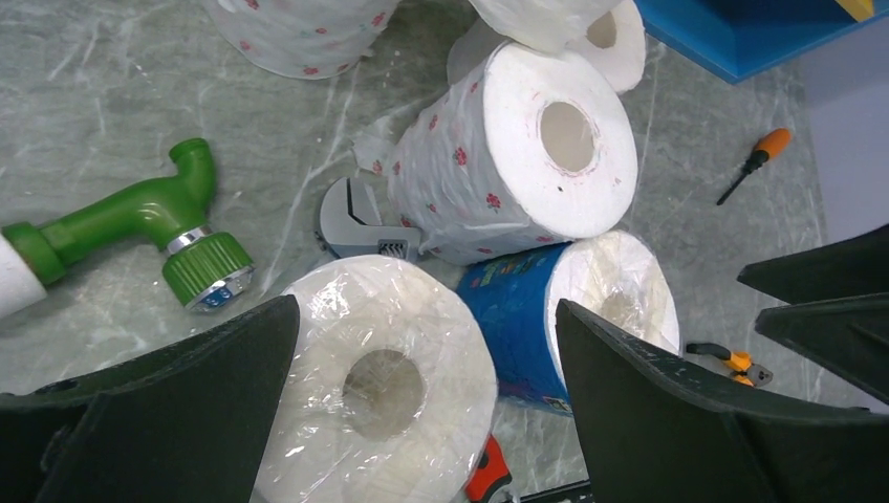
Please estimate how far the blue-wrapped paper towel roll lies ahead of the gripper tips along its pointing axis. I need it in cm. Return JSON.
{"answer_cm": 7}

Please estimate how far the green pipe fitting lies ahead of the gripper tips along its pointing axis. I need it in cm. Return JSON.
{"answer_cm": 7}

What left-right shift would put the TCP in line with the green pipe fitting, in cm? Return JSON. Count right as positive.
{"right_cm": -13}

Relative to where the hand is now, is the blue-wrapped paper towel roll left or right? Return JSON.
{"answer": "right"}

